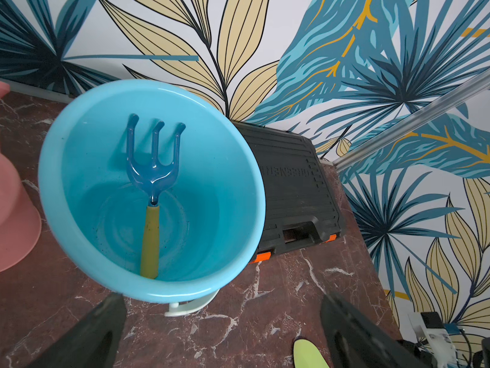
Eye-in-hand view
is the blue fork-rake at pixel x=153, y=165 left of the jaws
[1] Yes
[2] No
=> 1
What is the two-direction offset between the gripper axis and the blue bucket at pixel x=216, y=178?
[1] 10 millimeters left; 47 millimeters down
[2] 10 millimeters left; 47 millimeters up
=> 1
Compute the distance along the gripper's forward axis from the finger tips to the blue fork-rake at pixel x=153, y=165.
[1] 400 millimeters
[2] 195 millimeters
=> 2
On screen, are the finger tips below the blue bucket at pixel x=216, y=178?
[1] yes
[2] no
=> 1
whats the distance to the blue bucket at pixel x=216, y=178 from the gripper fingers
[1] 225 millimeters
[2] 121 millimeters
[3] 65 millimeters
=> 1
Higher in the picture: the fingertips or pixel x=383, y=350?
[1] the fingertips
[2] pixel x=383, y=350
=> 1
